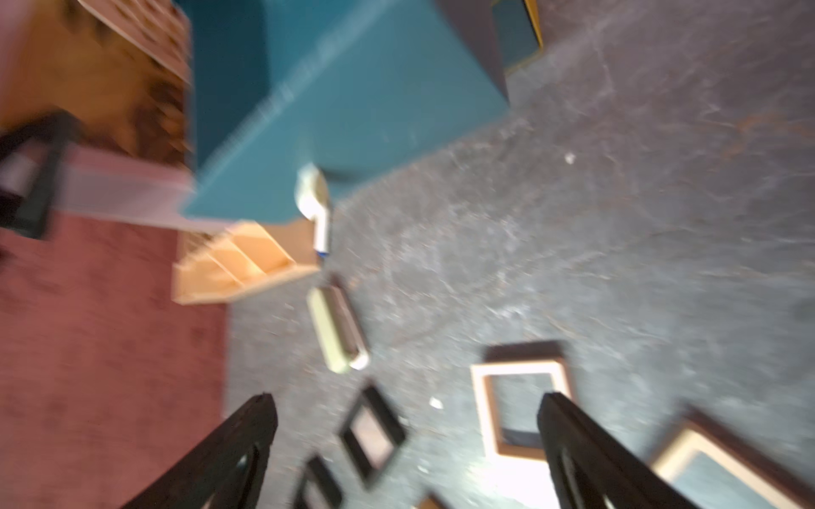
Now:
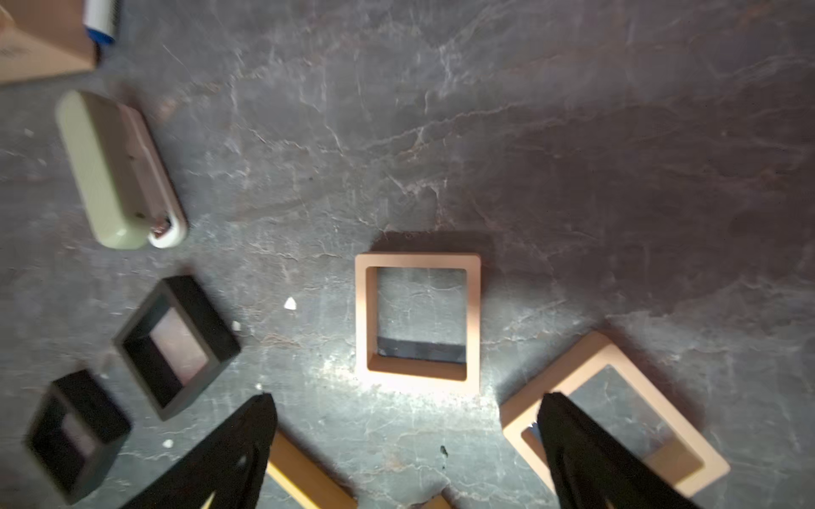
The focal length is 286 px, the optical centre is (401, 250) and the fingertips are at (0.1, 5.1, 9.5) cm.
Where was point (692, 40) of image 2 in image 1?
[688, 179]
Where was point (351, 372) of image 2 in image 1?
[484, 456]
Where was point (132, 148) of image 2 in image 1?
[338, 310]
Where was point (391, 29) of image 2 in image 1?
[470, 217]
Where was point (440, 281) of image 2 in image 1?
[539, 381]
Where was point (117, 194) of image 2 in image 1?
[336, 339]
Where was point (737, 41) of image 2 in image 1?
[724, 173]
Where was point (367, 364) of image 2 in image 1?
[495, 450]
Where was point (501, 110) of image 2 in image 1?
[554, 253]
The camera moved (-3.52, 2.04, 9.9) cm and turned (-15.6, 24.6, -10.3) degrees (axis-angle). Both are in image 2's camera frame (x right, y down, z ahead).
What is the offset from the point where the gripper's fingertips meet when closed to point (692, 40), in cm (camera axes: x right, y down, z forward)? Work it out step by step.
In image 1: (688, 179)
Lens distortion: small
Without the rotation = (688, 179) rotated by (15.6, -24.6, 10.3) degrees = (531, 155)
Shift in x = 531 − 692 = -161 px
Pixels from centre = 531 − 401 = 130 px
Depth = (focal length × move right − pixels from centre × move ahead) ÷ shift = (286 × (-3.52) − 130 × 9.9) ÷ (-161) = (-1006.72 − 1287) ÷ (-161) = -2293.72 ÷ (-161) = 14.2 cm
Right of the camera ≈ 14.6 cm
Down from the camera ≈ -9.7 cm
Offset = (right, down, depth) − fingertips = (14.6, -9.7, 14.2) − (0.1, 5.1, 9.5) = (14.5, -14.8, 4.7) cm
Between the fingers? no
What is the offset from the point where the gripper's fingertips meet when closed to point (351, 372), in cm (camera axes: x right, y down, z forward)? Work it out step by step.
In image 1: (484, 456)
Lens distortion: small, but non-square pixels can throw off triangulation
Estimated depth ≈ 18.9 cm
Right of the camera ≈ -3.3 cm
Down from the camera ≈ 7.5 cm
Offset = (right, down, depth) − fingertips = (-3.3, 7.5, 18.9) − (0.1, 5.1, 9.5) = (-3.4, 2.4, 9.4) cm
Between the fingers? no
